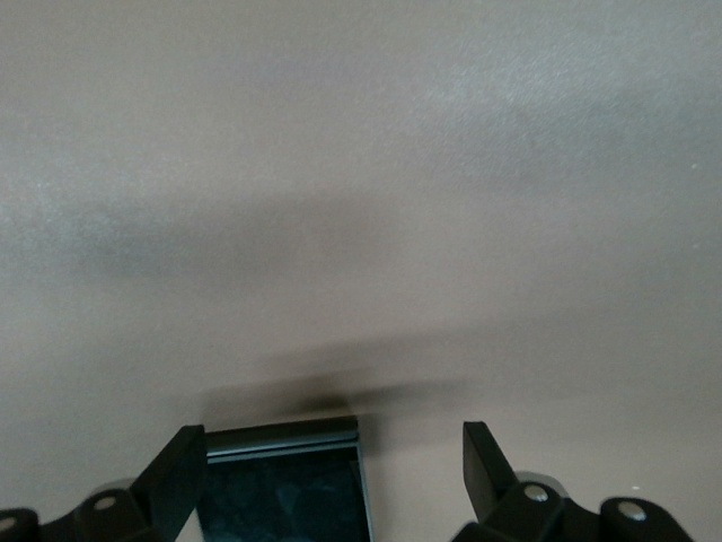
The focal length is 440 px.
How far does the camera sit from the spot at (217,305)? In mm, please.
174 mm
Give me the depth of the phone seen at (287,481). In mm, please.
170 mm
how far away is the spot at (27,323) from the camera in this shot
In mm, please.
174 mm
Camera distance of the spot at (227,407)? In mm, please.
184 mm
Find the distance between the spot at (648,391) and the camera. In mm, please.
187 mm
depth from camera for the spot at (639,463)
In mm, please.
194 mm
